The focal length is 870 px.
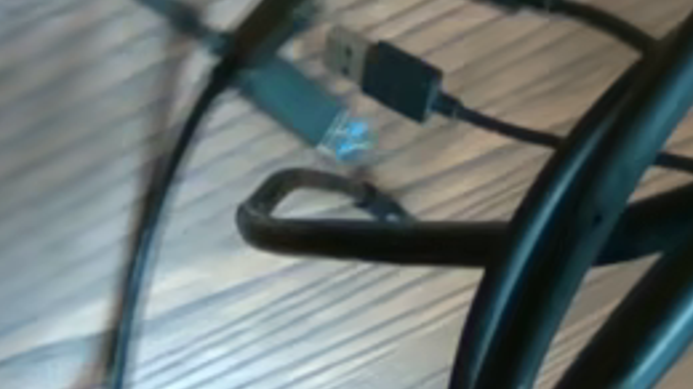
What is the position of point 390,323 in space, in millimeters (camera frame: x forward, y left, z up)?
(266, -14, -39)

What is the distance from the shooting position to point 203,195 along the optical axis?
0.753 feet

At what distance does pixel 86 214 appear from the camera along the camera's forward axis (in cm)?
21.8

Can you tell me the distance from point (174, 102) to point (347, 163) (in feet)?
0.167

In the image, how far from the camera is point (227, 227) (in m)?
0.234

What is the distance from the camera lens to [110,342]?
0.231m

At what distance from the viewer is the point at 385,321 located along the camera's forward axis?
0.868 ft

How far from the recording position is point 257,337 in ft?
0.814

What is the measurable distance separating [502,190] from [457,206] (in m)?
0.017

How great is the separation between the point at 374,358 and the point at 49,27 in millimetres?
132

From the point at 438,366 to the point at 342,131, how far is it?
0.088 m

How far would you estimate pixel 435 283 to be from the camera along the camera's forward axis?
0.269 m

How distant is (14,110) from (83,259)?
40 mm

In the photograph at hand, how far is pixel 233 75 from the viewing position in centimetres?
22.3

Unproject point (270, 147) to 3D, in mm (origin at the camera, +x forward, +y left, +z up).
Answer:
(233, 19, 12)

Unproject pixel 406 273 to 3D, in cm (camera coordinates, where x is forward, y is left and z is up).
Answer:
(26.3, -1.9, -2.4)

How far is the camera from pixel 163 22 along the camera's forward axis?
212mm

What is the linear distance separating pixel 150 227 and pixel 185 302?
2.3 centimetres
